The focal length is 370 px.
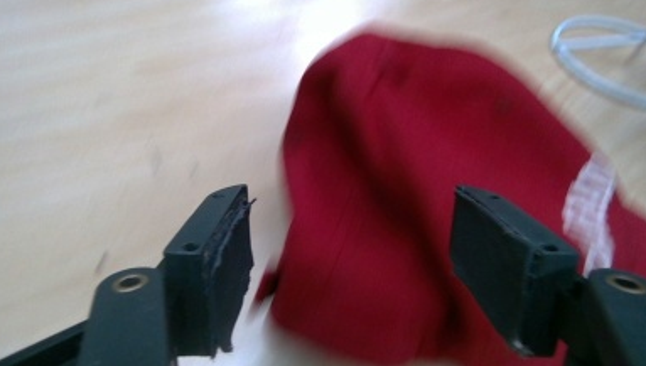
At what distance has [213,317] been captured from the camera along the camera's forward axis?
7.0 centimetres

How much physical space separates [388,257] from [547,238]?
132mm

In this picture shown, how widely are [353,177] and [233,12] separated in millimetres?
226

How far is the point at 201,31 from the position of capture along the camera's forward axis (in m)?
0.33

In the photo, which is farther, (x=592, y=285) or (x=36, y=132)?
(x=36, y=132)

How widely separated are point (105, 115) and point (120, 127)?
0.02m

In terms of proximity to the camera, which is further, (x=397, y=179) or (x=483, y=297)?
(x=397, y=179)

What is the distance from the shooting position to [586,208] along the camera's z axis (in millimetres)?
239

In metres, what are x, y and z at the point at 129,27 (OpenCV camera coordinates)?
(-0.173, -0.138, 0.322)

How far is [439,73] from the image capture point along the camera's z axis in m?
0.27

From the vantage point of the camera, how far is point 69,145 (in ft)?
0.78

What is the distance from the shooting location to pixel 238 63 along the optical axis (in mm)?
306

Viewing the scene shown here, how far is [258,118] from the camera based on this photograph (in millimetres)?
270

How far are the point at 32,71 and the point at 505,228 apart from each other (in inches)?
13.51

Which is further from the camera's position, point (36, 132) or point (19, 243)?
point (36, 132)

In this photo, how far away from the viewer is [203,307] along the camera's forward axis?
6.8 cm

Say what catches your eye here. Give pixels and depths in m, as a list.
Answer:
- cap (393,242): 0.208 m

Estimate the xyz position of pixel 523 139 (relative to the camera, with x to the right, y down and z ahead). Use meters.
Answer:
(0.138, -0.030, 0.255)
